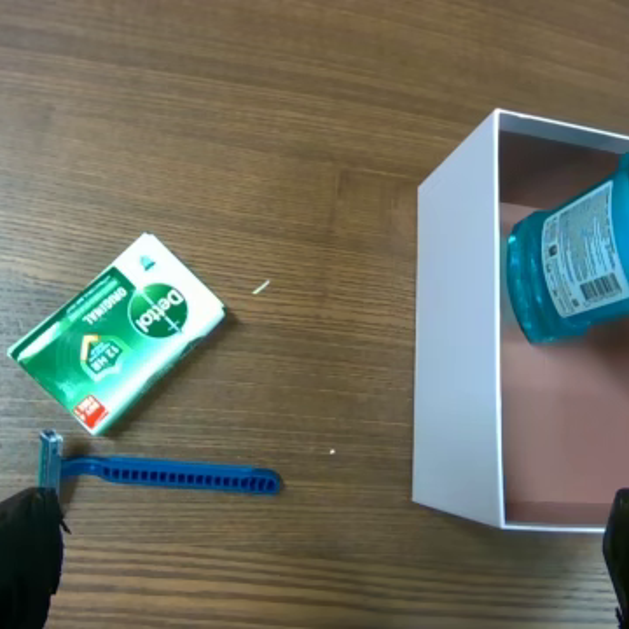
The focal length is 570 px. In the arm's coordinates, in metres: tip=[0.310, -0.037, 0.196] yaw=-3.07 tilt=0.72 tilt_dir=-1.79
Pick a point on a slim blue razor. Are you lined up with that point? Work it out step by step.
Slim blue razor: pixel (165, 474)
Where the gripper would land if it went straight down: (234, 468)
Gap right in the image ≈ -0.034 m
Gap up in the image ≈ -0.004 m
Image right, in the arm's axes = (cos(yaw), sin(yaw)) = (cos(-3.07), sin(-3.07)) = (-0.997, -0.072)
Image up, in the arm's axes = (-sin(yaw), cos(yaw)) = (0.072, -0.997)
Move = gap right × image right + gap up × image up = -0.034 × (-0.997, -0.072) + (-0.004) × (0.072, -0.997) = (0.034, 0.006) m
New position = tip + move = (0.310, -0.037) + (0.034, 0.006) = (0.344, -0.031) m
Length of the move = √(0.034² + 0.006²) = 0.035 m
Lined up (within 0.02 m)? 0.035 ≥ 0.02, so no
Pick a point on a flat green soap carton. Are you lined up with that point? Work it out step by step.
Flat green soap carton: pixel (119, 332)
Where the gripper would land if it went straight down: (234, 468)
Gap right in the image ≈ -0.059 m
Gap up in the image ≈ 0.062 m
Image right, in the arm's axes = (cos(yaw), sin(yaw)) = (cos(-3.07), sin(-3.07)) = (-0.997, -0.072)
Image up, in the arm's axes = (-sin(yaw), cos(yaw)) = (0.072, -0.997)
Move = gap right × image right + gap up × image up = -0.059 × (-0.997, -0.072) + 0.062 × (0.072, -0.997) = (0.063, -0.058) m
New position = tip + move = (0.310, -0.037) + (0.063, -0.058) = (0.373, -0.095) m
Length of the move = √(0.063² + (-0.058)²) = 0.086 m
Lined up (within 0.02 m)? 0.086 ≥ 0.02, so no
